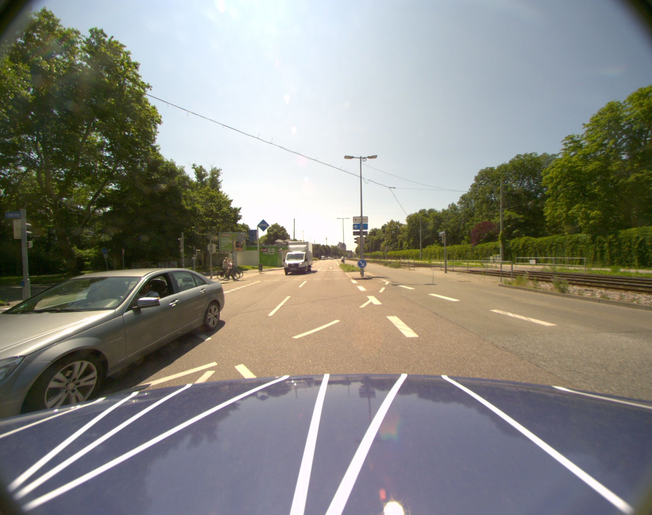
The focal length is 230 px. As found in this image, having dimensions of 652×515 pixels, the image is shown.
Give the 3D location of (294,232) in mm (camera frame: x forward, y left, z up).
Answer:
(53748, 7627, 6332)

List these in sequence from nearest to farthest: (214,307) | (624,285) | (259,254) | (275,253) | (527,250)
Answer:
(214,307), (624,285), (527,250), (259,254), (275,253)

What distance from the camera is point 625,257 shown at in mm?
17145

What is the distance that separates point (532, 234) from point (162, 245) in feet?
147

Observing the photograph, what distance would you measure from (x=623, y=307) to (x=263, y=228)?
123ft

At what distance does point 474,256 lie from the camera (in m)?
34.7

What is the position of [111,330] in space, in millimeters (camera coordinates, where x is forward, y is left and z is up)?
(2864, 2706, -880)

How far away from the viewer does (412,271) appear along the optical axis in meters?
22.3

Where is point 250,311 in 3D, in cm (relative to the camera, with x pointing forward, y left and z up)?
(733, 245, -164)

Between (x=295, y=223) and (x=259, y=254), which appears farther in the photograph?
(x=295, y=223)

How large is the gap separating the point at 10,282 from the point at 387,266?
38436 mm

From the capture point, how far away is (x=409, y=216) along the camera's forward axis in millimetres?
68289

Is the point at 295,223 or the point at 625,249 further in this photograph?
the point at 295,223

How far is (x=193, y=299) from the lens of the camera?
176 inches

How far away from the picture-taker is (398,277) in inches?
674

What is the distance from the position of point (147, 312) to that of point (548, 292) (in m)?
12.6

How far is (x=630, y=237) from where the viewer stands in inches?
659

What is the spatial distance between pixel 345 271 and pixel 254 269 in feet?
50.9

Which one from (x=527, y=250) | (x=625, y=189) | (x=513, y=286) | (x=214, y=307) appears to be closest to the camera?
(x=214, y=307)

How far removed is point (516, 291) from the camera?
9924 mm

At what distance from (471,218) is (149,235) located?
53619 mm

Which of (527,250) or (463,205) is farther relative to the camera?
(463,205)

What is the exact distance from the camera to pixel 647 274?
42.3ft
